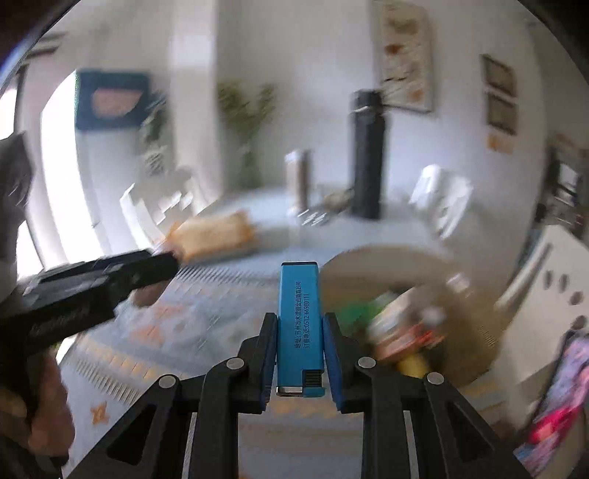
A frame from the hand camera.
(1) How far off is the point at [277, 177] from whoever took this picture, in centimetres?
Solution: 102.1 cm
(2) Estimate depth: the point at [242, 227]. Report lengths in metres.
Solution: 0.450 m
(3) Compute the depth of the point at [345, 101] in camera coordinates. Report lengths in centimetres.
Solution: 80.3 cm
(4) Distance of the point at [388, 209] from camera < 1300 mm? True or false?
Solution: true
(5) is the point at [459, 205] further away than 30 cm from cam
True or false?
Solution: true
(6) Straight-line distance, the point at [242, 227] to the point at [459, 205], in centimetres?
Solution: 64.9 cm
